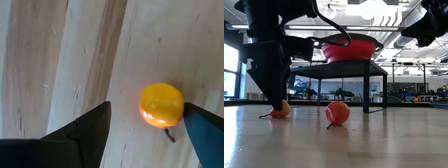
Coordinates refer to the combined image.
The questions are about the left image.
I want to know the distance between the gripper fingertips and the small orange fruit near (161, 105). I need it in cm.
1.5cm.
